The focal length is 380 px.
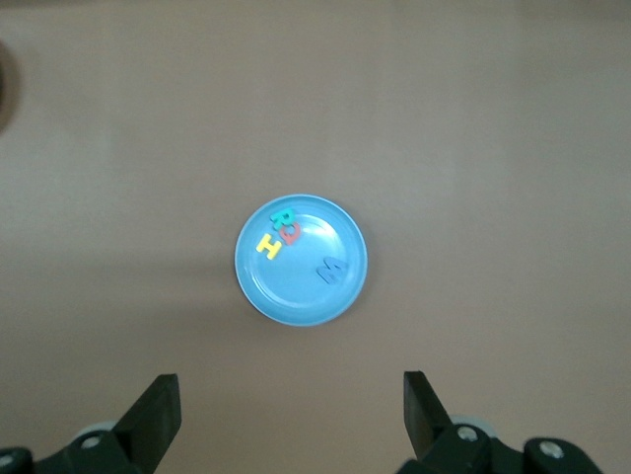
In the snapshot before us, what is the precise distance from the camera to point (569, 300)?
0.585 meters

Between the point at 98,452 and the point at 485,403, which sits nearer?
the point at 98,452

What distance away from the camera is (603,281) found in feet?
1.914

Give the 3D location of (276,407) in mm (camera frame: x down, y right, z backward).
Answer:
(267, -65, -602)

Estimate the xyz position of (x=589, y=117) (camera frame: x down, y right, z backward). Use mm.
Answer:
(-184, 411, -573)

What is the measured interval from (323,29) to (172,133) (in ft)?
0.927

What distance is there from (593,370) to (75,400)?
82.1cm

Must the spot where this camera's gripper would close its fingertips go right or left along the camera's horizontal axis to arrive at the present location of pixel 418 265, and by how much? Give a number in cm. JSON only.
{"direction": "right", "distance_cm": 16.6}

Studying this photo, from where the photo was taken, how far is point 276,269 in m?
0.585

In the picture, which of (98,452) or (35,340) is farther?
(35,340)

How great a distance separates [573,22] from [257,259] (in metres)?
0.591

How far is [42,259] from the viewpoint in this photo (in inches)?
23.66

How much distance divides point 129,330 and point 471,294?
0.541 m

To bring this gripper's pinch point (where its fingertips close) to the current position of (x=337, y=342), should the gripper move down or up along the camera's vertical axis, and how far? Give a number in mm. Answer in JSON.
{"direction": "down", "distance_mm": 102}

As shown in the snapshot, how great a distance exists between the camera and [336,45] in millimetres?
578

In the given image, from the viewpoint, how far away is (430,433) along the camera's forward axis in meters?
0.115

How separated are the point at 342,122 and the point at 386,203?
0.463 feet

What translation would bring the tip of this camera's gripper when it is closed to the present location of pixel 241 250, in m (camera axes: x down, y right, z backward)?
(-0.042, -0.104, -0.408)

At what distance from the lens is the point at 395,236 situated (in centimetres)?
58.8

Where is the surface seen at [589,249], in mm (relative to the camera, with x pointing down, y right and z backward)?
(17, 418, -582)

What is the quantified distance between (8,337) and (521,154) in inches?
33.73

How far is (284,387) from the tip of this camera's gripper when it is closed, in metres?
0.472

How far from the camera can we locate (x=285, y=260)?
0.585 meters

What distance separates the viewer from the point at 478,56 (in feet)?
1.876
